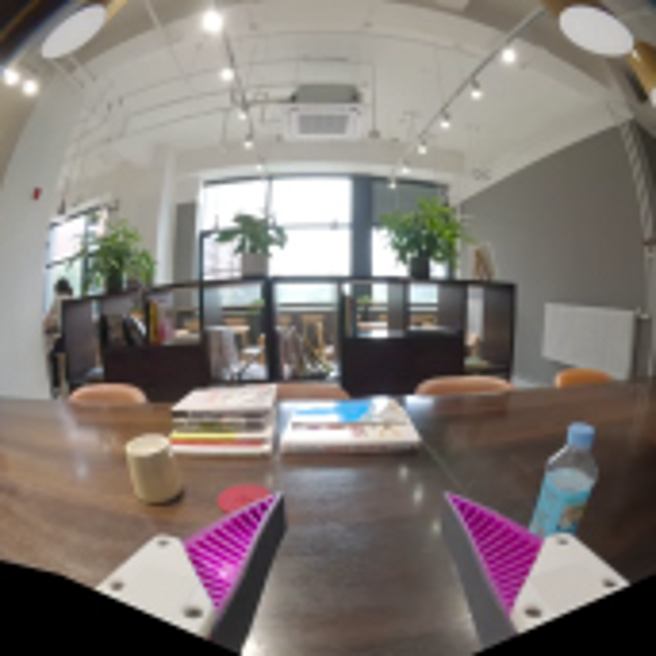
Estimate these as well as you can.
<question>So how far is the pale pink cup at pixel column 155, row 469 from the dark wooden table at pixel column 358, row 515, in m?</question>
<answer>0.32 metres</answer>
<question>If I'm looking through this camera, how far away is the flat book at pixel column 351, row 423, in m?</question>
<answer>0.72 metres</answer>
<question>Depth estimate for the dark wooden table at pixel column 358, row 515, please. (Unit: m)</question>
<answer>0.42 metres</answer>
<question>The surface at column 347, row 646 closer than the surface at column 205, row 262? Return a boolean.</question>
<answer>true</answer>
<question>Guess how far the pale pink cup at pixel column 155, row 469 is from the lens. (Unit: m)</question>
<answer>0.44 metres</answer>
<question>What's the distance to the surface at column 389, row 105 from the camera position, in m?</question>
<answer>4.24 metres</answer>
